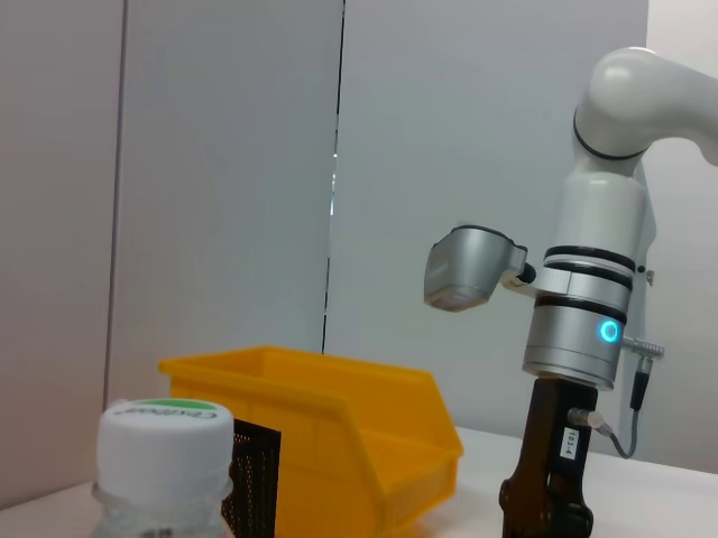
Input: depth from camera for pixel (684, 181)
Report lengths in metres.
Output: 1.639m
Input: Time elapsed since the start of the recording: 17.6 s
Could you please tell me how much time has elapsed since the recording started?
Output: The elapsed time is 17.6 seconds.
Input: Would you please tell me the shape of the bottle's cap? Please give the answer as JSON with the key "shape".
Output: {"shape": "cylindrical, with a round top"}
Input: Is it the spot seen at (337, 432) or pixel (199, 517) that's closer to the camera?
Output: pixel (199, 517)
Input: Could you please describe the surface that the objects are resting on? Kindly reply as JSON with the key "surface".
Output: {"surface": "a plain white surface"}
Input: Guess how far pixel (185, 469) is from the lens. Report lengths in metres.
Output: 0.156m
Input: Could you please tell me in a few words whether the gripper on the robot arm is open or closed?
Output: Sorry, its fingers aren't clearly visible.
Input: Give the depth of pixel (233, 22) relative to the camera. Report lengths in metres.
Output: 0.769m
